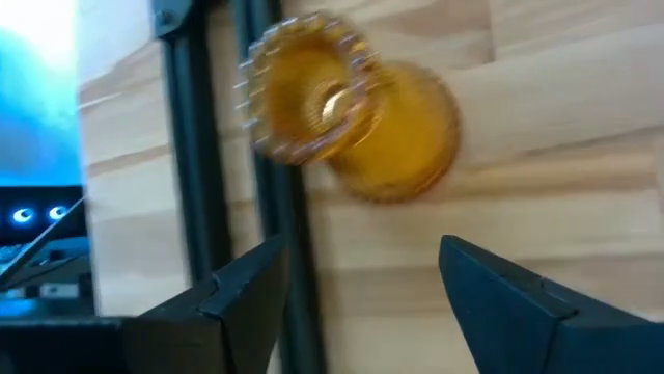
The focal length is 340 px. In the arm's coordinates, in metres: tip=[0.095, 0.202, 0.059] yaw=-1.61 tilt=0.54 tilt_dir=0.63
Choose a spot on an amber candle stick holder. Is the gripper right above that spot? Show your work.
Amber candle stick holder: at (354, 110)
Going straight down, the gripper lands at: (398, 236)
Gap right in the image ≈ 0.005 m, ignoring height (the point only appears left of the landing spot because of the viewpoint)
Gap up in the image ≈ 0.038 m
Image right, in the arm's axes = (cos(yaw), sin(yaw)) = (cos(-1.61), sin(-1.61)) = (-0.039, -0.999)
Image up, in the arm's axes = (-sin(yaw), cos(yaw)) = (0.999, -0.039)
Move = gap right × image right + gap up × image up = 0.005 × (-0.039, -0.999) + 0.038 × (0.999, -0.039) = (0.038, -0.006) m
New position = tip + move = (0.095, 0.202) + (0.038, -0.006) = (0.133, 0.196) m
Distance to move = √(0.038² + (-0.006)²) = 0.038 m
Lined up (within 0.02 m)? 0.038 ≥ 0.02, so no
